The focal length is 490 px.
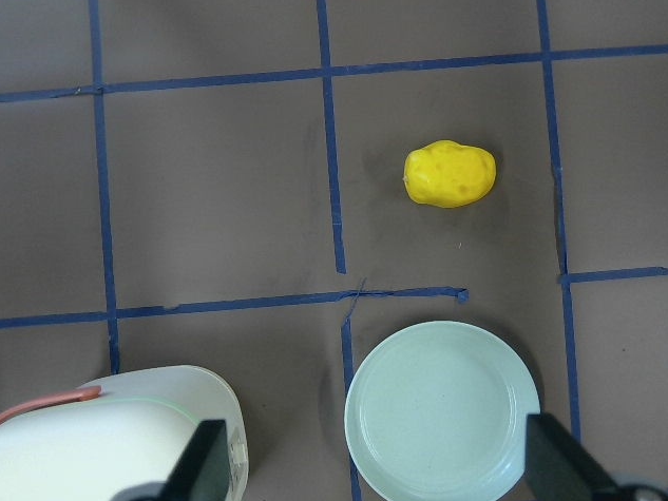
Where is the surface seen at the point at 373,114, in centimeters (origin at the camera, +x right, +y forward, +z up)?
(4.2, 52.0, 14.6)

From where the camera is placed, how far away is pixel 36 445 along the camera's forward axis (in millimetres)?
338

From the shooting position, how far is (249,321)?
20.47 inches

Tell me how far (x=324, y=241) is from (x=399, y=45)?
224 millimetres

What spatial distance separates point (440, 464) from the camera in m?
0.51

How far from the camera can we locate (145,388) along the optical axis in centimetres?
39.5

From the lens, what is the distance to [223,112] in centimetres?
52.0

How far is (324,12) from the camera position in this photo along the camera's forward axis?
0.52m

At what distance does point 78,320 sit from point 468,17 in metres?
0.53

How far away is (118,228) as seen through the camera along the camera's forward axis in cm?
51.9

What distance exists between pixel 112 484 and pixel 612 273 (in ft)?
1.66

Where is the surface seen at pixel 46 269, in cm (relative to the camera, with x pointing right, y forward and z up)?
(-30.3, 51.9, -2.0)

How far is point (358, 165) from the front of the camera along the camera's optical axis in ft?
1.71

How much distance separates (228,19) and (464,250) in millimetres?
353

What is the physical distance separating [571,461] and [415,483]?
1.421 feet

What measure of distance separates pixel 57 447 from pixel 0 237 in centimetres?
28.5

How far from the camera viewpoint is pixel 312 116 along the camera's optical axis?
1.705 feet

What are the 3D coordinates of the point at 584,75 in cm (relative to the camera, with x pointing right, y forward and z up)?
(27.0, 51.9, 18.9)
